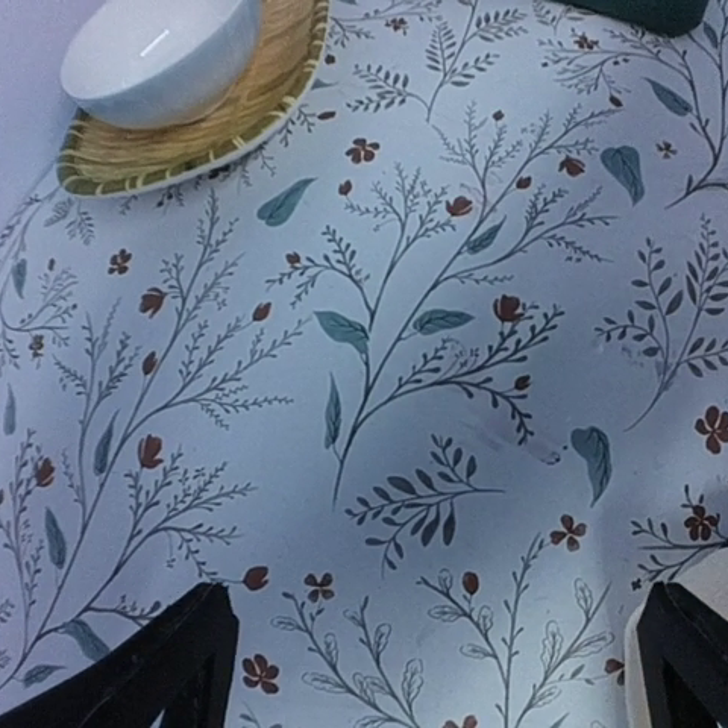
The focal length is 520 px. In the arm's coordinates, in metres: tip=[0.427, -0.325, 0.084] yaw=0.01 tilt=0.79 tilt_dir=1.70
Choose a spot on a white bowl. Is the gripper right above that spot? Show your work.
White bowl: pixel (140, 76)
Spot straight below the gripper: (465, 580)
Gap right in the picture ≈ -0.139 m
Gap up in the picture ≈ 0.201 m
Picture right, in the arm's axes = (cos(yaw), sin(yaw)) = (cos(0.01), sin(0.01)) = (1.000, 0.010)
Picture up, in the arm's axes = (-sin(yaw), cos(yaw)) = (-0.010, 1.000)
Move = gap right · picture right + gap up · picture up = -0.139 · (1.000, 0.010) + 0.201 · (-0.010, 1.000) = (-0.141, 0.200) m
New position = tip + move = (0.427, -0.325) + (-0.141, 0.200) = (0.286, -0.125) m
Distance to move = √((-0.141)² + 0.200²) = 0.245 m
Lined up (within 0.02 m)? 0.245 ≥ 0.02, so no
